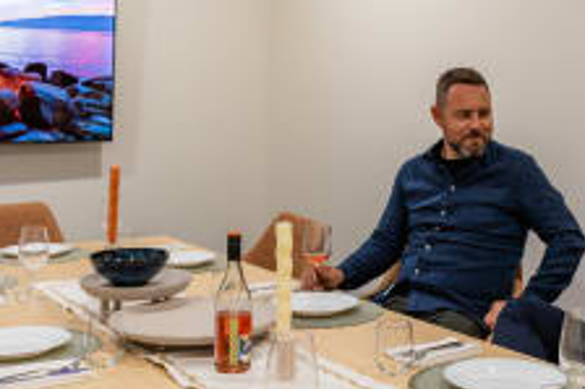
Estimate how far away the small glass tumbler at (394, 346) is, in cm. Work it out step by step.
Opposite edges: (394, 316), (394, 377)
Real size across the line of sight ≈ 12.3 cm
Apparent size = 377 - 316 = 61 px
Focal length ≈ 870 px
Distance from the camera = focal length × real size / apparent size = 870 × 12.3 / 61 = 175.4 cm
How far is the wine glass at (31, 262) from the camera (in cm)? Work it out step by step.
Opposite edges: (31, 224), (31, 299)
Real size across the line of sight ≈ 18.8 cm
Apparent size = 299 - 224 = 75 px
Distance from the camera = focal length × real size / apparent size = 870 × 18.8 / 75 = 218.1 cm
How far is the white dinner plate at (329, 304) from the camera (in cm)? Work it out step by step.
Opposite edges: (290, 304), (359, 304)
Real size across the line of sight ≈ 17.7 cm
Apparent size = 359 - 290 = 69 px
Distance from the camera = focal length × real size / apparent size = 870 × 17.7 / 69 = 223.2 cm
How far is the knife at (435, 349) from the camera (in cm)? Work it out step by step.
Opposite edges: (412, 354), (464, 343)
Real size across the line of sight ≈ 11.3 cm
Apparent size = √((464 - 412)² + (354 - 343)²) = 53 px
Distance from the camera = focal length × real size / apparent size = 870 × 11.3 / 53 = 185.5 cm
